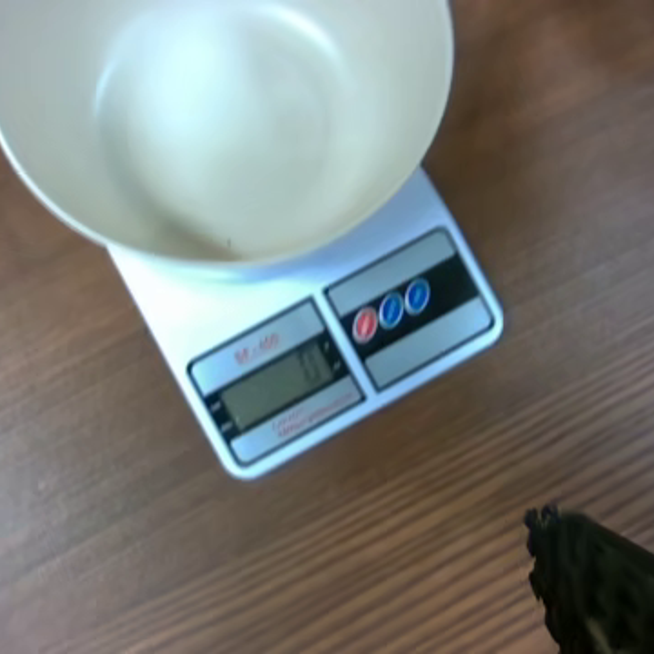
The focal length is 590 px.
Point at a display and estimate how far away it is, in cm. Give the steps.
Location: (297, 375)
Edge pixels: (229, 413), (324, 359)
Span in the image = √((324 − 229)² + (413 − 359)²) = 109 px
Actual span ≈ 5.1 cm
Depth = focal length × actual span / span in the image = 590 × 5.1 / 109 = 27.6 cm
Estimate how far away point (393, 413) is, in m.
0.293
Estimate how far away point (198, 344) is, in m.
0.273
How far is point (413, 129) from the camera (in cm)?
22.0
